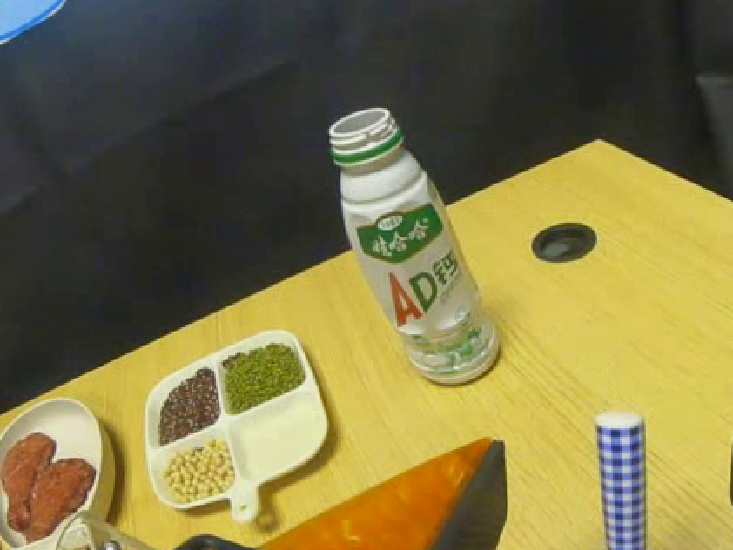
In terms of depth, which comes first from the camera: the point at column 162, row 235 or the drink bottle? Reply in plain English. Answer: That would be the drink bottle.
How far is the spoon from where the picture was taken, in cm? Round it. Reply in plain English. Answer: I can't find the spoon in this picture.
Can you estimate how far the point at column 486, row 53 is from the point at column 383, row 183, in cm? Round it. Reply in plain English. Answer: The distance is about 46 cm.
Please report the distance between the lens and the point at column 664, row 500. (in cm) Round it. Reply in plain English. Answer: That's 23 cm.
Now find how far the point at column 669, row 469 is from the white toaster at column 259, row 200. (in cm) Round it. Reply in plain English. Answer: There isn't a white toaster in this view.
